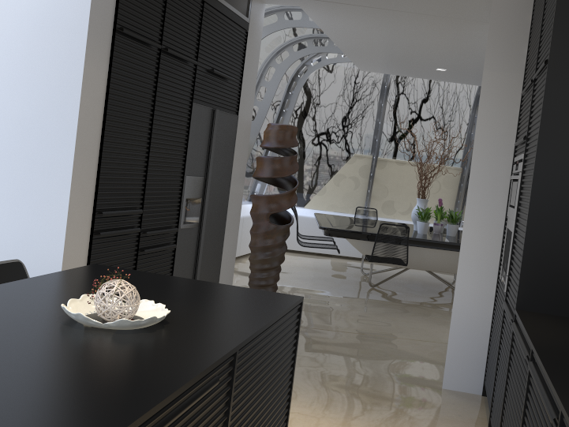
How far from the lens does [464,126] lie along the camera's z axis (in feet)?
37.3

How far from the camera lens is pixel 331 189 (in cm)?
1181

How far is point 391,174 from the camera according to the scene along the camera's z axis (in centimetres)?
1166

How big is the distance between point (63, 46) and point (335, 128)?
795 cm

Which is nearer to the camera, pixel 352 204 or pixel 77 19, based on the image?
pixel 77 19

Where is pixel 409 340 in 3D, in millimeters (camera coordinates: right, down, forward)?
(1123, 1135, 6237)

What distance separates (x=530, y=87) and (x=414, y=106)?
23.7 feet

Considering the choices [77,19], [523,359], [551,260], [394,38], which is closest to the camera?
[523,359]

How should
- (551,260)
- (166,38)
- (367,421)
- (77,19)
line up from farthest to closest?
(166,38) > (367,421) > (77,19) > (551,260)

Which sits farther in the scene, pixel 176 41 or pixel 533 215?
pixel 176 41

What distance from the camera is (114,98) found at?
4.13 m

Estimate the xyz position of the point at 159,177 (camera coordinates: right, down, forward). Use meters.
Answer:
(-0.86, -0.25, 4.88)

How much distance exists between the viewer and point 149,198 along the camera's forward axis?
478cm

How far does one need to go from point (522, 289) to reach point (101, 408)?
241 cm

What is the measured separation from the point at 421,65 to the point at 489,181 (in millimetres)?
4413

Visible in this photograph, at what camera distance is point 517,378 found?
3060mm

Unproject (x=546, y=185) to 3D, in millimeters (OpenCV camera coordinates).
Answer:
(1272, -137, 3333)

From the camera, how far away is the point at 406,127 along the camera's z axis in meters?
11.4

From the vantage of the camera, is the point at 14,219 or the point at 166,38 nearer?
the point at 14,219

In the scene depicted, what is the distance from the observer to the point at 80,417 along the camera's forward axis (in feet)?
4.83

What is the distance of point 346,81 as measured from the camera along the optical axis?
36.7 feet

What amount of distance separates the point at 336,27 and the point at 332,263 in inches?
179

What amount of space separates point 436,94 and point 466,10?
5.48 meters
